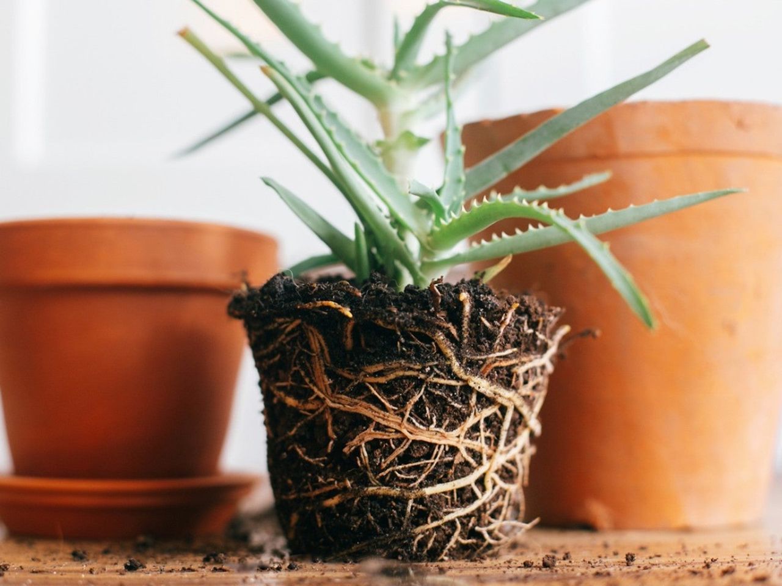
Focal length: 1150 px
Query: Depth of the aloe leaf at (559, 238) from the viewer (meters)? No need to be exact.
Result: 0.40 meters
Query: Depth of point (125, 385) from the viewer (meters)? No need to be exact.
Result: 0.50 meters
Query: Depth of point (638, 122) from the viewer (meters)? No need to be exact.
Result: 0.48 meters
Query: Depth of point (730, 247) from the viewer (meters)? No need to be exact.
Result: 0.48 meters
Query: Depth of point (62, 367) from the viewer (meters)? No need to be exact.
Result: 0.49 meters
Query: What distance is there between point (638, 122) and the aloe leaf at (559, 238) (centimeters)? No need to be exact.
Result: 11 centimeters
